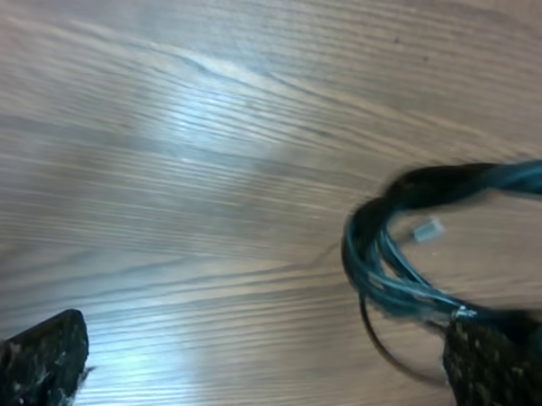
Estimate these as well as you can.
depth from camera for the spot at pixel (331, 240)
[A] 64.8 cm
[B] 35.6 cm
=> [B] 35.6 cm
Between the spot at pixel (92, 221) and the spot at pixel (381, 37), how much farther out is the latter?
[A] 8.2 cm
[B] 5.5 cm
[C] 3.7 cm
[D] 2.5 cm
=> [B] 5.5 cm
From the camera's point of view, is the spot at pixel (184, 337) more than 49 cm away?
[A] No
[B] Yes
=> [A] No
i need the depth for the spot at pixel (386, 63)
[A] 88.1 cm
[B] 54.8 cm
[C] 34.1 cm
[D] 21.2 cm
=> [C] 34.1 cm
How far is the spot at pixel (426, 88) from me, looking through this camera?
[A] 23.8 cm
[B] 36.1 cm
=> [B] 36.1 cm
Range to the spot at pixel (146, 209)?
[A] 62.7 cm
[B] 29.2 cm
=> [B] 29.2 cm
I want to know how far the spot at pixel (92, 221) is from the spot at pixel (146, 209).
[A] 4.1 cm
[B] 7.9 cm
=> [A] 4.1 cm
